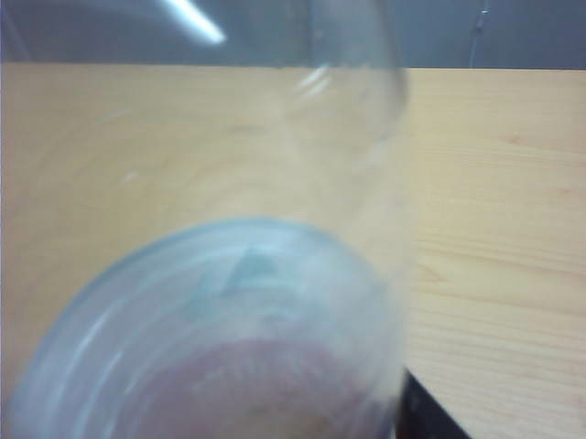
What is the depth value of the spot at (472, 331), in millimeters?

218 millimeters

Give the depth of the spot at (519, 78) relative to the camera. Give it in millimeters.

483 millimeters

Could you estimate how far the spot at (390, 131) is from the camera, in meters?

0.41 meters

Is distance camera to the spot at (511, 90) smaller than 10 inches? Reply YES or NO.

NO

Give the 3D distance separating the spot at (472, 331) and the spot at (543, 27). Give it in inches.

62 inches

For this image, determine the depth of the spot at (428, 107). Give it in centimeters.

44 centimeters

